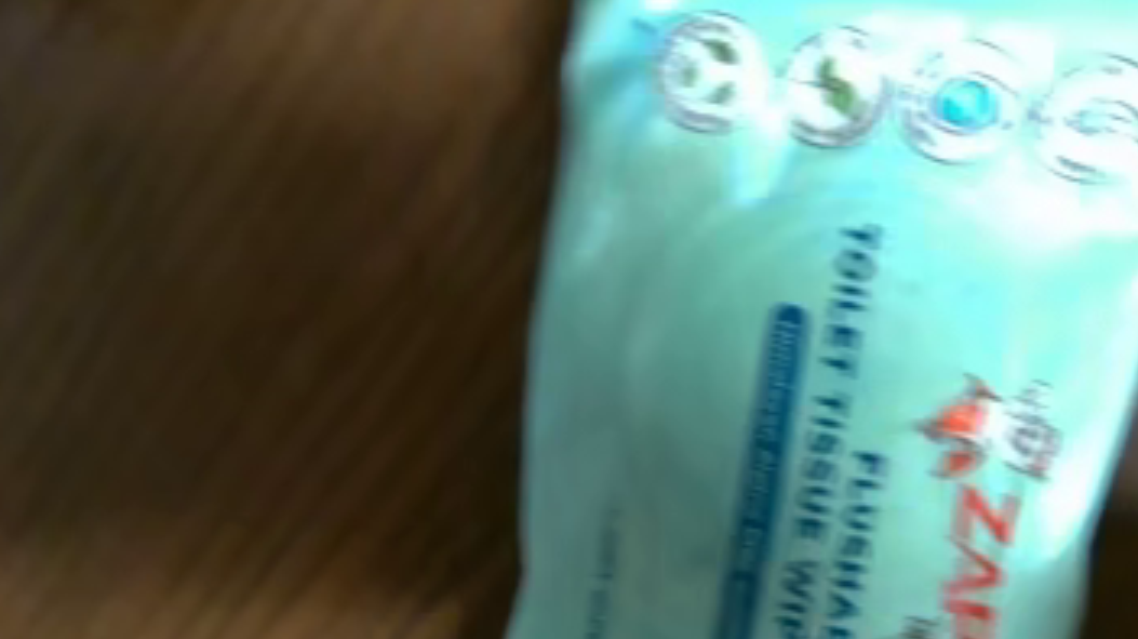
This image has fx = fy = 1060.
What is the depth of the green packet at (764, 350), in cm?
13.0
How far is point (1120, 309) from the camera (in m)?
0.124
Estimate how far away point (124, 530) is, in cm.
16.6
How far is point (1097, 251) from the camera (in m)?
0.123
